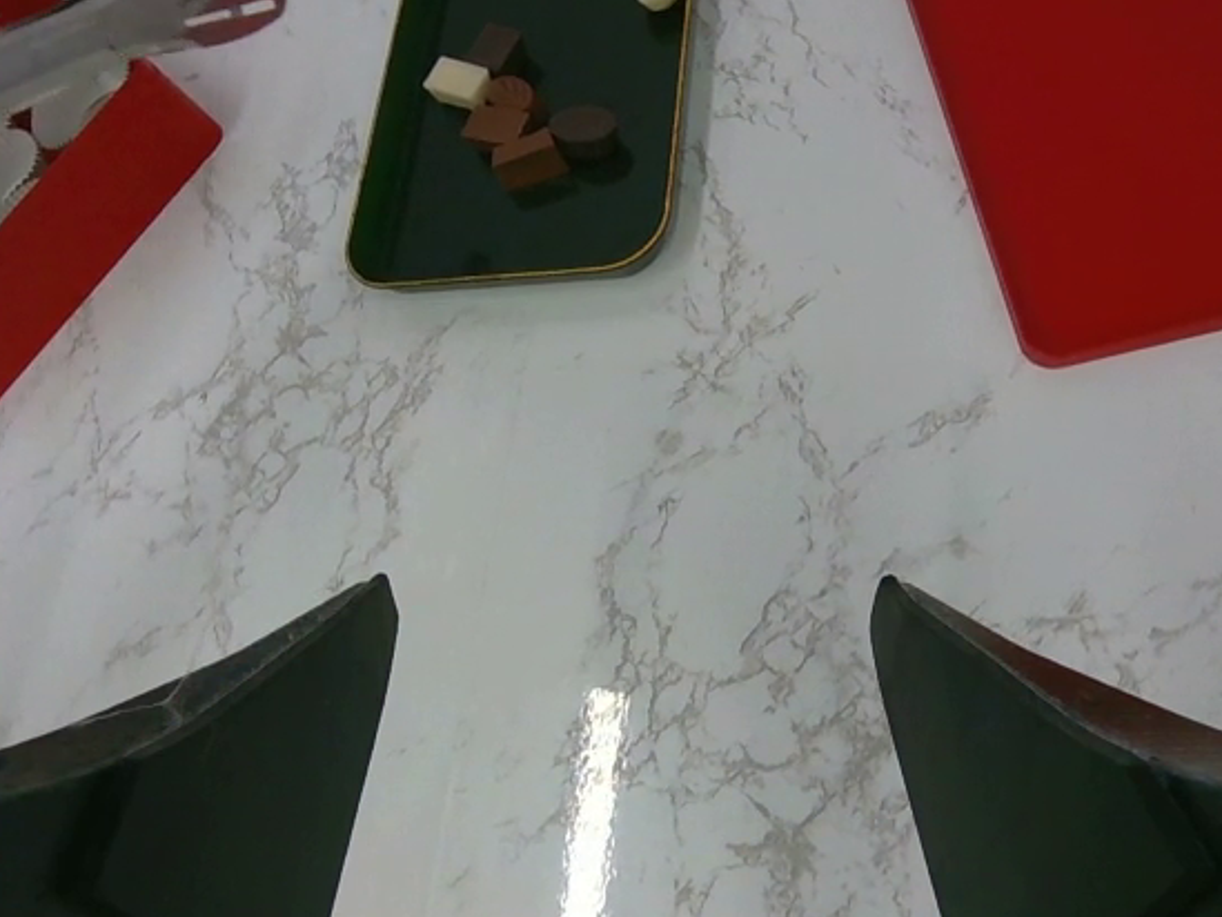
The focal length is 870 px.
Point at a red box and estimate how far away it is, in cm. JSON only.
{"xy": [105, 185], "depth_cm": 52.1}
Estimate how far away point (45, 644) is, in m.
0.478
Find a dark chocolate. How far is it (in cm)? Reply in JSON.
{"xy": [586, 130], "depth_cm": 44.4}
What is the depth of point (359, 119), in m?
0.528
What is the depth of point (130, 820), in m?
0.073
